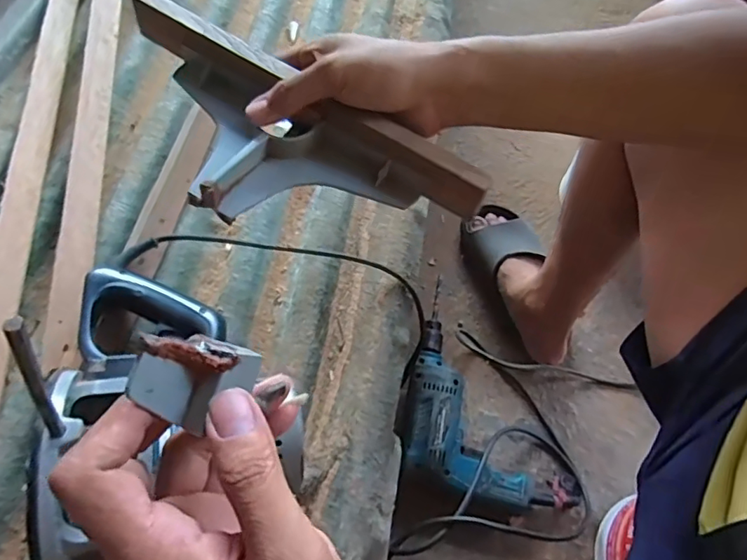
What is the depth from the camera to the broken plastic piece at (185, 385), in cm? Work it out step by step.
Opposite edges: (142, 342), (256, 382)
Real size parallel to the image plane ≈ 4.9 cm
Size in the image = √((256 - 142)² + (382 - 342)²) = 121 px
Focal length ≈ 530 px
Depth = focal length · real size / size in the image = 530 · 4.9 / 121 = 21.5 cm
